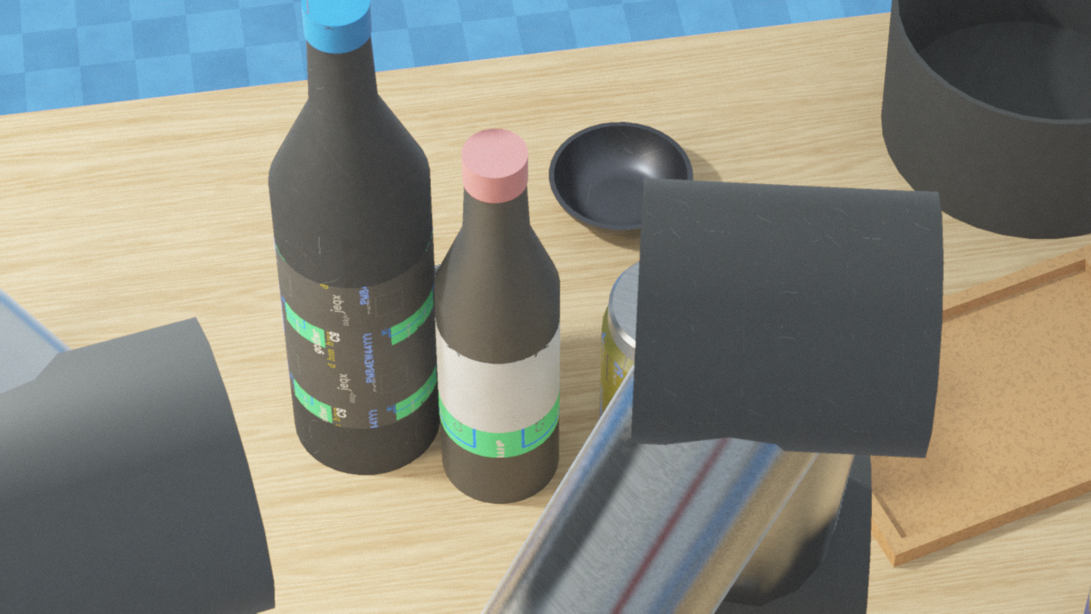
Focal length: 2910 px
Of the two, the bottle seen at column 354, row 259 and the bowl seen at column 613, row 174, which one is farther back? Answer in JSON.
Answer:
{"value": "bowl"}
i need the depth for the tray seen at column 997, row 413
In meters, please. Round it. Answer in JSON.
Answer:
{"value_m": 1.5}
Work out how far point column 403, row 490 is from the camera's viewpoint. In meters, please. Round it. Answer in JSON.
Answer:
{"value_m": 1.5}
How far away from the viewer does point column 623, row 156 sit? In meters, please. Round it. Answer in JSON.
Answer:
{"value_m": 1.6}
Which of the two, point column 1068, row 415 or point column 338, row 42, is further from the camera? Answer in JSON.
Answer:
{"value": "point column 1068, row 415"}
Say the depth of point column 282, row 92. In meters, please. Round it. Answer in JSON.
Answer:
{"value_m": 1.6}
